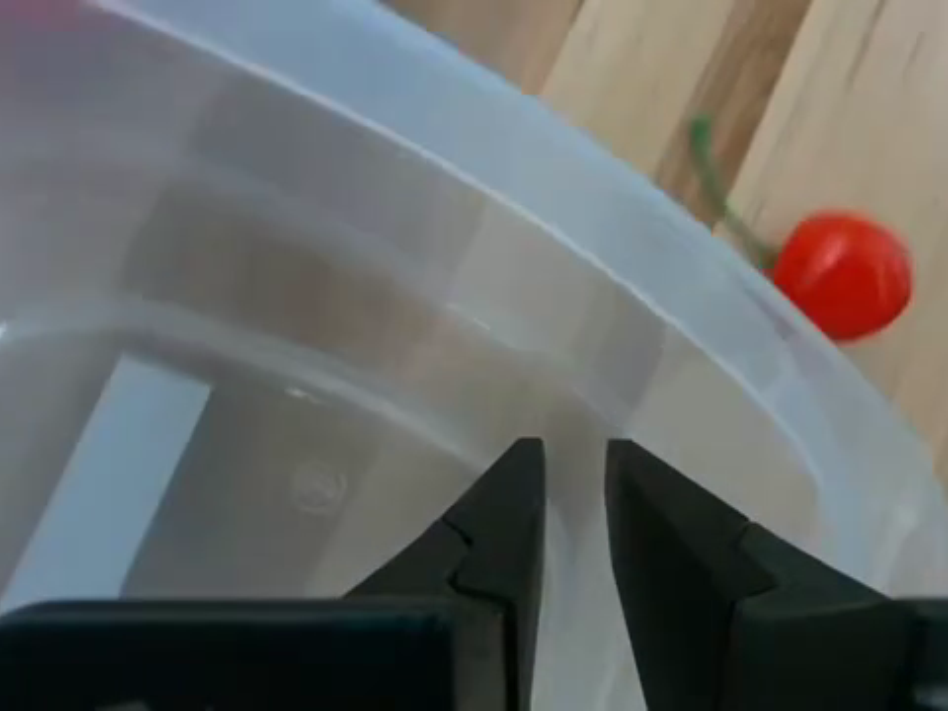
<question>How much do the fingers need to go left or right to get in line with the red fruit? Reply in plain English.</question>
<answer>Lining my fingers up with the red fruit takes a sideways move of 5.6 cm to the right.</answer>
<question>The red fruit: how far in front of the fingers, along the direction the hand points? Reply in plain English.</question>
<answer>Along the tool axis, the red fruit sits beyond the tool tip by 3.6 cm.</answer>
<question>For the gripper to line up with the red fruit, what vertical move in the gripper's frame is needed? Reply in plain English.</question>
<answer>The up/down move of the end effector in its own frame that lines it up with the red fruit is 2.9 cm up.</answer>
